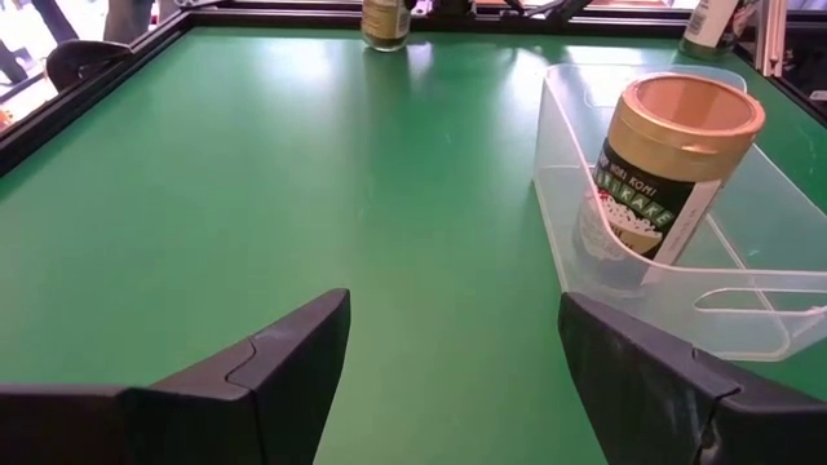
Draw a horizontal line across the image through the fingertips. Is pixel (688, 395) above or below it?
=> Below
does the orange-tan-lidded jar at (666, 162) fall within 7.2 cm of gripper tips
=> Nope
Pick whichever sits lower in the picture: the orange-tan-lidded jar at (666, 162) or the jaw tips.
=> The jaw tips
